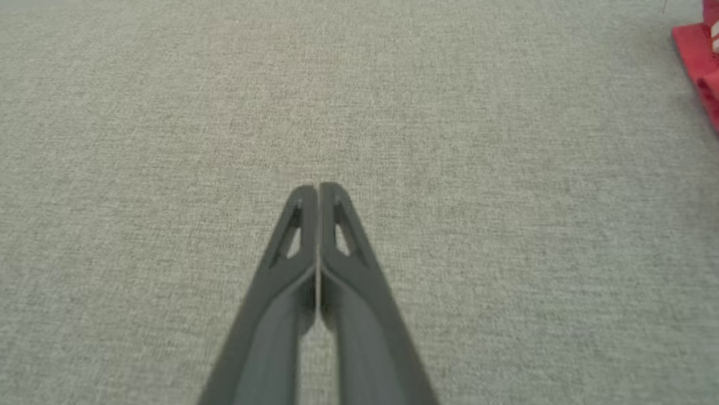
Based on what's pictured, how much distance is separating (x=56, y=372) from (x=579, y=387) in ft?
0.513

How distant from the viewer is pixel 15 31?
0.897 ft

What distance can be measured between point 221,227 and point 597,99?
172mm

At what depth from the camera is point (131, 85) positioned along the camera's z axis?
22.3 centimetres

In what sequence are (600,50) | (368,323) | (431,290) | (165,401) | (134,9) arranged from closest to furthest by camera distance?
(368,323) → (165,401) → (431,290) → (600,50) → (134,9)

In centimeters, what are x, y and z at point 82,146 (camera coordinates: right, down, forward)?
(-12.7, -2.5, 19.5)

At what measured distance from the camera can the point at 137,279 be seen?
0.510ft

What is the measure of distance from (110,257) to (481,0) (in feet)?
0.813

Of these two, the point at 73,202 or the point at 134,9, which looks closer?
the point at 73,202

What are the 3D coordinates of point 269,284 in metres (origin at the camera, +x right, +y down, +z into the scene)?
(-0.015, 0.014, 0.076)

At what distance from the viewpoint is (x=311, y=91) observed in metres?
0.217

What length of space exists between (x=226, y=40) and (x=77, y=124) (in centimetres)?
9.5

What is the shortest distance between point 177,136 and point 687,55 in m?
0.242

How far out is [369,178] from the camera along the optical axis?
0.182 m

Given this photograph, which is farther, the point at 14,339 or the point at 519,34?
the point at 519,34

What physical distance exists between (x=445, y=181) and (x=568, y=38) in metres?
0.126

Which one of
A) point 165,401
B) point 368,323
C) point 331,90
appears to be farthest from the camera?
point 331,90

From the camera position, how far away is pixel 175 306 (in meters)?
0.151

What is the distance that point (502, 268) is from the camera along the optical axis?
0.160 metres

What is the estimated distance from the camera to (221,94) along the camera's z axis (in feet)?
0.712

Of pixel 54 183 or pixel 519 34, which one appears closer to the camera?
pixel 54 183

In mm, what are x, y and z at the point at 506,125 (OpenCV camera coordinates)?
(62, -33, 201)

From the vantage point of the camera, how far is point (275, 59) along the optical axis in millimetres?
235
